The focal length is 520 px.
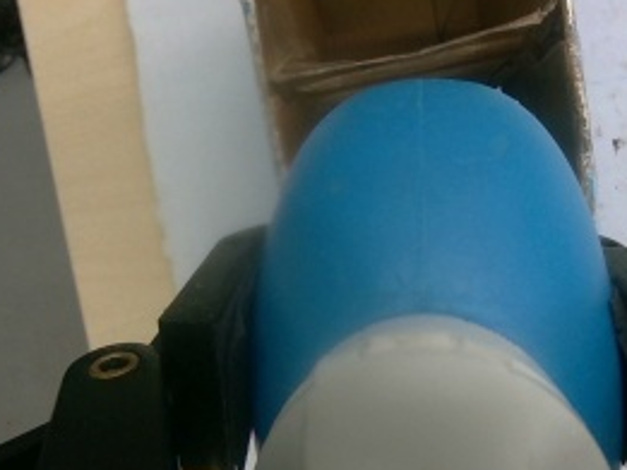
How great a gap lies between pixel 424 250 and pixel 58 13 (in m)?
0.413

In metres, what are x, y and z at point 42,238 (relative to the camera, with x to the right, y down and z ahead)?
(-0.554, 0.007, 1.126)

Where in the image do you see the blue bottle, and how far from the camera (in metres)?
(436,238), 0.073 metres

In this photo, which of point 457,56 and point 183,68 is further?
point 183,68

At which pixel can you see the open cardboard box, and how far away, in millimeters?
[419,13], 322 millimeters

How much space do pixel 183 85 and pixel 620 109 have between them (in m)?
0.288

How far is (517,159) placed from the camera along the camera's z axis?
0.268 ft

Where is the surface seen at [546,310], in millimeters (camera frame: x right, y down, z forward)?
(33, 11, 71)

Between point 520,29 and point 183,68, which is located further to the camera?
point 183,68

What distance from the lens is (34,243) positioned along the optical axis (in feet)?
3.708

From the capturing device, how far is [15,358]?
116.0 centimetres

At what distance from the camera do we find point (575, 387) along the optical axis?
0.069 m

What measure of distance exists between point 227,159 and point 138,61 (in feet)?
0.309

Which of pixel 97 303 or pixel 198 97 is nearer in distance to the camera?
pixel 198 97

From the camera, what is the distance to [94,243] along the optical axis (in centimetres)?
40.3

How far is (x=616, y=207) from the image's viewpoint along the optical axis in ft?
1.028

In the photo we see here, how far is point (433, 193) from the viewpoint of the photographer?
0.252ft

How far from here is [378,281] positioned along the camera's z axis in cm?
7.2
